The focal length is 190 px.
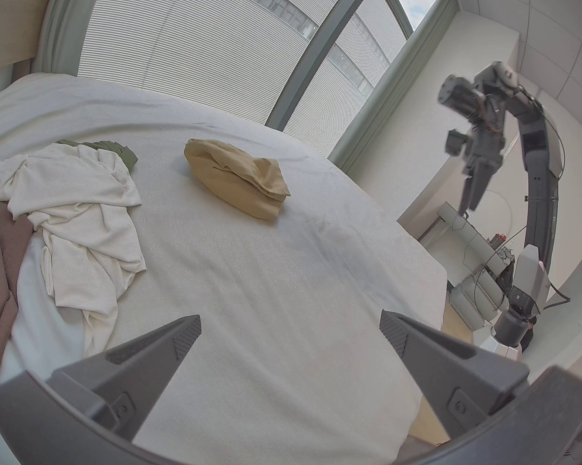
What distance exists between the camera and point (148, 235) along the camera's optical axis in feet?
0.727

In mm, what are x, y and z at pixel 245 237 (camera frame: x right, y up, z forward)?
(-78, -9, 326)

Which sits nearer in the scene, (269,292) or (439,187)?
(269,292)

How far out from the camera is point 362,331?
30.2cm

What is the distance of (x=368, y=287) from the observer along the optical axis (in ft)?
1.329

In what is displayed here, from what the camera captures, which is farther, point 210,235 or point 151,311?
point 210,235

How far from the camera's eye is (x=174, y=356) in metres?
0.067

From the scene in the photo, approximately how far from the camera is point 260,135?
91.1 centimetres

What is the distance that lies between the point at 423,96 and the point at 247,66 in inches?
68.03

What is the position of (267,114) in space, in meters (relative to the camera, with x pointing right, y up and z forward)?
(-0.181, 0.905, 1.308)

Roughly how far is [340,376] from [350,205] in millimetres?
655

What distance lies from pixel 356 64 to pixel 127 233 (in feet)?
6.139

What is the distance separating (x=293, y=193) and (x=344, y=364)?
0.446m

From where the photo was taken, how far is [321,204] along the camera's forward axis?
61.6 cm

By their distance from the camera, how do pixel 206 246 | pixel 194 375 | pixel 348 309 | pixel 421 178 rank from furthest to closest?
pixel 421 178, pixel 348 309, pixel 206 246, pixel 194 375

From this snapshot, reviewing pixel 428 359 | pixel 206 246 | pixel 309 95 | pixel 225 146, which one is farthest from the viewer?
pixel 309 95

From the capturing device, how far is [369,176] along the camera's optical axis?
6.273ft

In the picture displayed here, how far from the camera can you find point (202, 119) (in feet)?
2.212

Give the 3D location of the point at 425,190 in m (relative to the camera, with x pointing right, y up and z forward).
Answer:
(1.366, 0.414, 1.670)

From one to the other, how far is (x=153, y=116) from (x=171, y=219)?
0.483 m

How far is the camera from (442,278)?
2.596ft

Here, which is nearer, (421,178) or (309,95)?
(309,95)

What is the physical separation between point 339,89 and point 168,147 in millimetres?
1530
